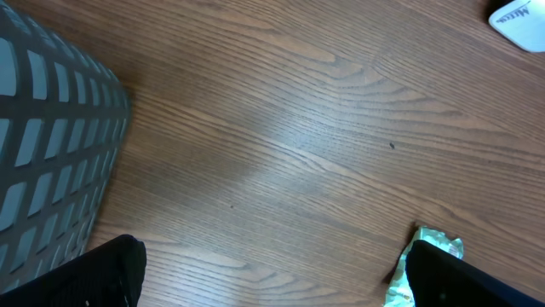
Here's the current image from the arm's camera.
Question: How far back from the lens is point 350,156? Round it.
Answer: 35 cm

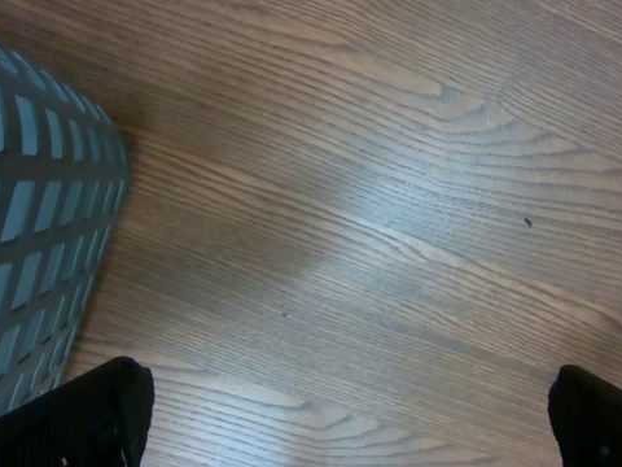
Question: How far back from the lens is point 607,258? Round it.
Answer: 35 cm

